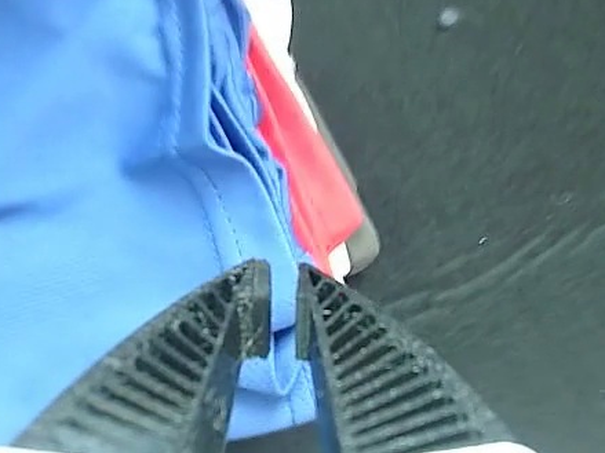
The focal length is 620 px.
- What is the distance between the camera and the blue shirt near 15,134, in cm? Just the number.
= 15.9
- Depth estimate for the spot at pixel 547,196, please. Answer in cm. Just the number.
= 25.0
- Which sits in front relative to the camera, the spot at pixel 152,146 or the spot at pixel 502,209?
= spot at pixel 152,146
- Say the depth of the spot at pixel 62,434. Answer in cm. Just the number.
= 8.5
- Distance of the spot at pixel 489,6 from the lens, in cm? Just the number.
= 25.1
- From the camera's point of view, is the spot at pixel 339,450 more than 6 centimetres away?
= Yes.
- How far is the spot at pixel 593,18 from me, looking through this camera, in cm? Just the number.
= 25.5
